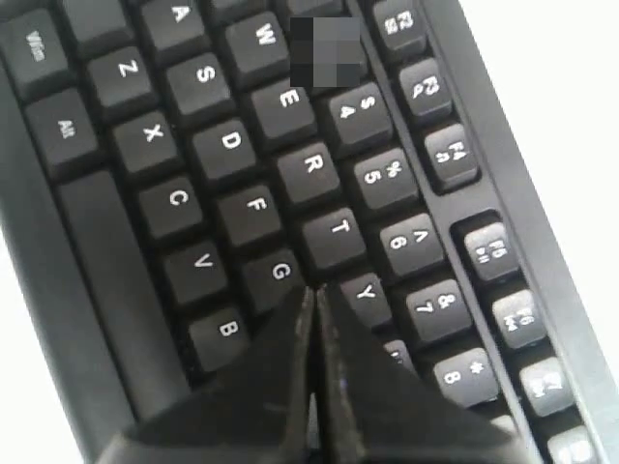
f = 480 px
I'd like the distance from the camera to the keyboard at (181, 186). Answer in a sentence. I'd say 5.1 inches.
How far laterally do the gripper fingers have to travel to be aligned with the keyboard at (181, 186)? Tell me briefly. 1.4 inches to the left, roughly.
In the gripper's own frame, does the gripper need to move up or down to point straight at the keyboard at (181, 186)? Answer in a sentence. You'd move up.
